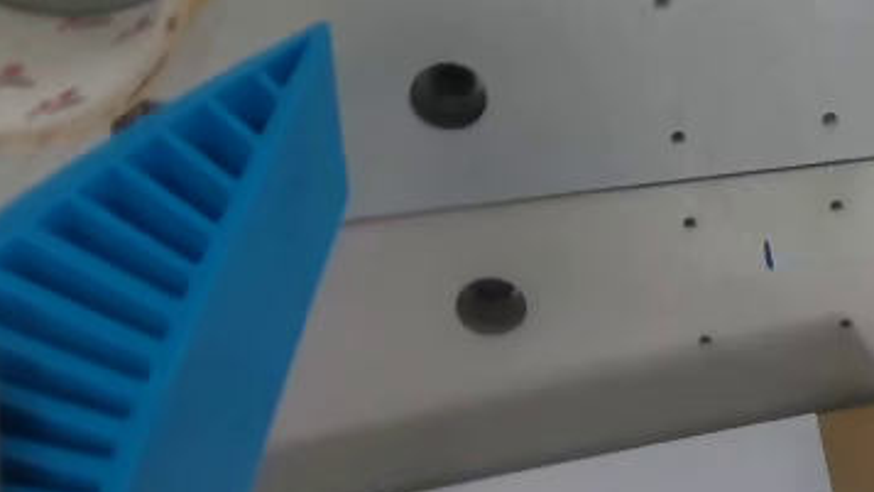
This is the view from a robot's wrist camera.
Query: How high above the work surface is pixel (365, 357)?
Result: 0.0 cm
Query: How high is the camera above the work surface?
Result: 30.4 cm
